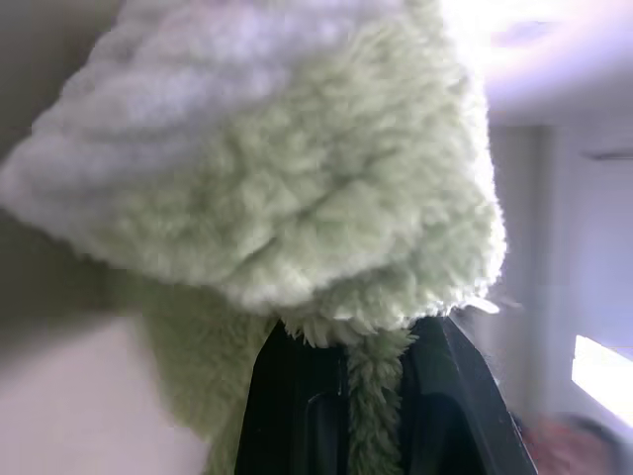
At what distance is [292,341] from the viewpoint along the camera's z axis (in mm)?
64

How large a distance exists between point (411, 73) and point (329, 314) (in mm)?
41

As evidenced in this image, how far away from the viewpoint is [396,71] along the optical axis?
62 millimetres

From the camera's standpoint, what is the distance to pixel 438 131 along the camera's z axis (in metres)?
0.061

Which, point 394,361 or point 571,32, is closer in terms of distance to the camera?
point 394,361

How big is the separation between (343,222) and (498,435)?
3.8 centimetres

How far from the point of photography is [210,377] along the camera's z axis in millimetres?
100

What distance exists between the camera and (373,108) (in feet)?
0.193

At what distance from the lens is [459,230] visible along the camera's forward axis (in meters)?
0.061

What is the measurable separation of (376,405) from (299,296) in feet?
0.073

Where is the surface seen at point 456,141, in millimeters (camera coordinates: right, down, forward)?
(22, -16, 62)

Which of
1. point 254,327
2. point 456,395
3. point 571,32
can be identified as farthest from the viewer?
point 571,32

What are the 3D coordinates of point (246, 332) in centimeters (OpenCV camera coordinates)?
(-1.6, 2.1, 9.0)

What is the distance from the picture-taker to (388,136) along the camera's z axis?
58 millimetres

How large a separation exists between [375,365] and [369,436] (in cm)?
1.2

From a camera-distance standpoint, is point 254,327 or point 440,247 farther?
point 254,327

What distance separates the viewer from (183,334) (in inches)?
4.10
